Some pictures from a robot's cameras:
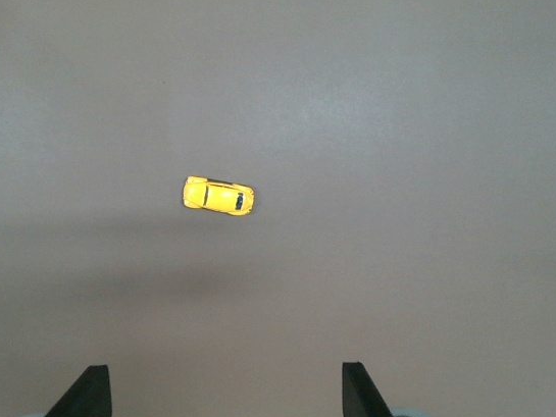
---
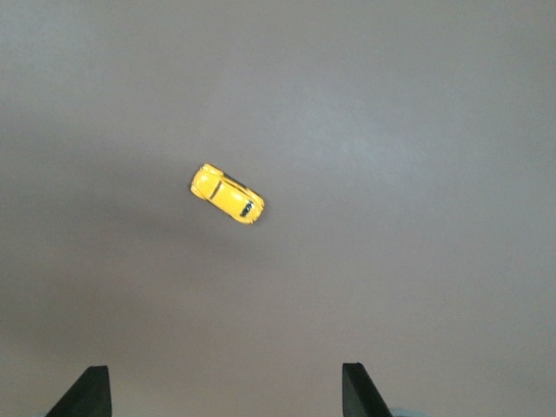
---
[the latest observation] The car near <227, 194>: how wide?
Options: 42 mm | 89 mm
42 mm

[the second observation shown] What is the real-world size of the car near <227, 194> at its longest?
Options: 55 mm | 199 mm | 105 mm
105 mm

